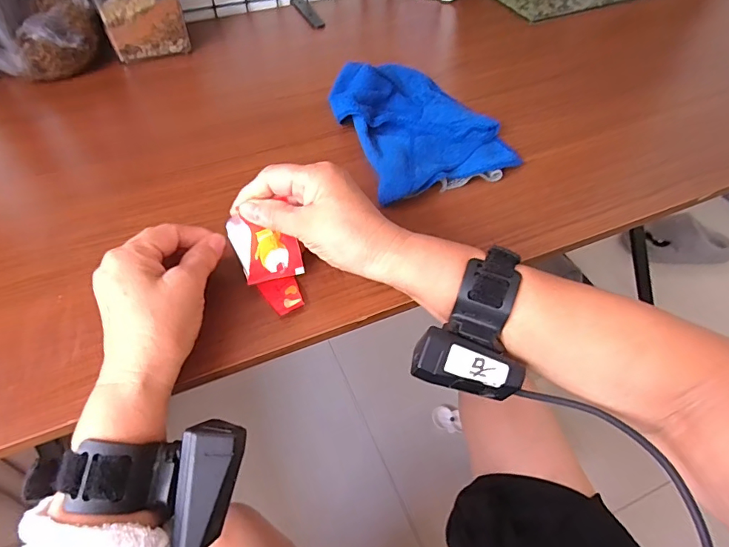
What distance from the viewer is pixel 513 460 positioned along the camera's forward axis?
0.530m

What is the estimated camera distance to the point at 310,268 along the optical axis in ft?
1.242

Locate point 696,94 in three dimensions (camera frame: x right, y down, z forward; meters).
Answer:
(0.635, -0.342, 0.882)

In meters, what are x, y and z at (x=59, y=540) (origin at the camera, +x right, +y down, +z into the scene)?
(-0.152, 0.133, 0.230)

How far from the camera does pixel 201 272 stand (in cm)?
31.7

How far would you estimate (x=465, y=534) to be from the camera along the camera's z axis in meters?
0.493

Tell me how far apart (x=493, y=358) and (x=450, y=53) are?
64.4 centimetres

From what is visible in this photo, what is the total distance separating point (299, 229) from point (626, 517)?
1.591 ft

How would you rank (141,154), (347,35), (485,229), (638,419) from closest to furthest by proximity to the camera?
(638,419)
(485,229)
(141,154)
(347,35)

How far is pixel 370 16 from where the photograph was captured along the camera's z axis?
31.43 inches

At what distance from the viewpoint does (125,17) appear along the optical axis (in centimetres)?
56.9

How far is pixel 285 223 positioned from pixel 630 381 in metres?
0.248

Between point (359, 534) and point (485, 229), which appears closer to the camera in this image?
point (485, 229)

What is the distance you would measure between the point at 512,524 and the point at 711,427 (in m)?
0.290

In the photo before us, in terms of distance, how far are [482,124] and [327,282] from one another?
0.251 m

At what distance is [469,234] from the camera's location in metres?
0.406

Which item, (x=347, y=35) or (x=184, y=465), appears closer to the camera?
(x=184, y=465)

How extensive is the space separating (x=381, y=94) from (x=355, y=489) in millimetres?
760

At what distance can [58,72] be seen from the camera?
1.846 ft

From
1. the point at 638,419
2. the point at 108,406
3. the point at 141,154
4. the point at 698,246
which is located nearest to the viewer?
the point at 108,406

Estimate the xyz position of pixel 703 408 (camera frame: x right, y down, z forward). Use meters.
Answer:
(0.190, 0.075, 0.258)

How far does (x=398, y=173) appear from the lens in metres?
0.421

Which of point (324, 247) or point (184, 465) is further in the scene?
point (324, 247)
